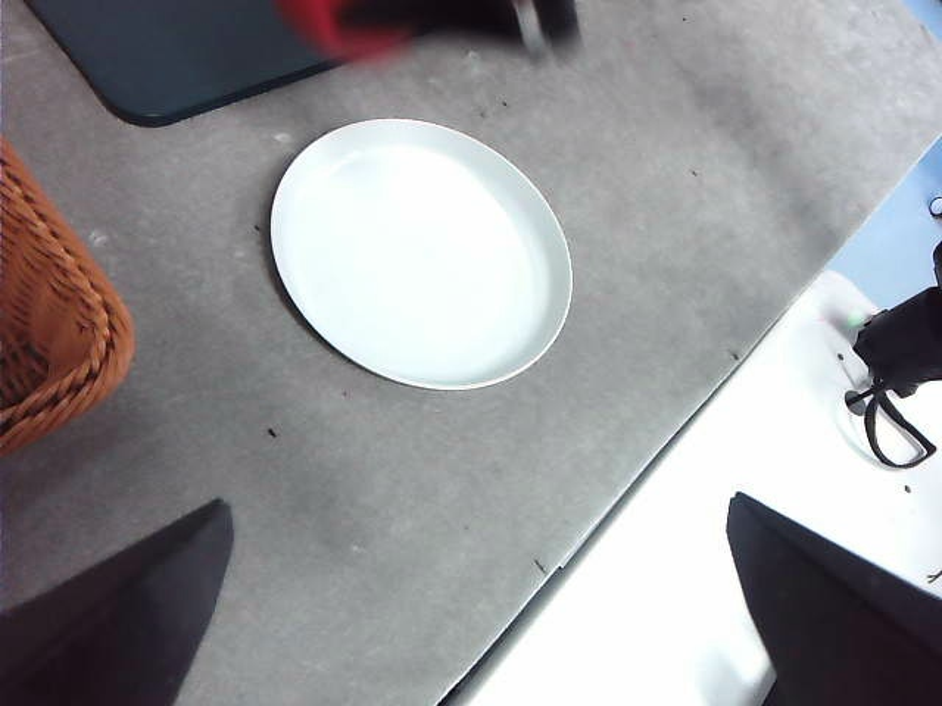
Could a parallel gripper set to 10cm close around the white plate at (423, 253)?

No

How far is it from the white plate at (423, 253) over to the wicker basket at (66, 330)?

Roughly 19.9cm.

Of the white plate at (423, 253) and the wicker basket at (66, 330), which lies nearer to the camera?

The wicker basket sits closer.

